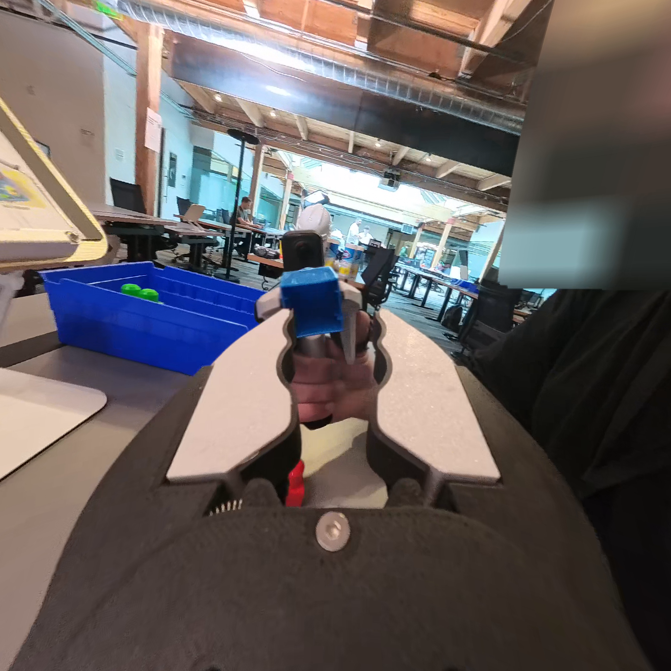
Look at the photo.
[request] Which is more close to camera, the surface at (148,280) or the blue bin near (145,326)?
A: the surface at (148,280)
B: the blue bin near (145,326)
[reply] B
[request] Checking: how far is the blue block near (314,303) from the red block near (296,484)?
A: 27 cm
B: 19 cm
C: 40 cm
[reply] B
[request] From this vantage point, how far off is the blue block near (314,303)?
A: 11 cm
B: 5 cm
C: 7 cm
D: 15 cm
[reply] D
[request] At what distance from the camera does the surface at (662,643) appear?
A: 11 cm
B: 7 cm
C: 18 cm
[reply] C
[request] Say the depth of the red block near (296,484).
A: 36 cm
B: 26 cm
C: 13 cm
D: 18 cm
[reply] B
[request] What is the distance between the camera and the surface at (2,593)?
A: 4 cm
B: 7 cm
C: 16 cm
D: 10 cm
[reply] C
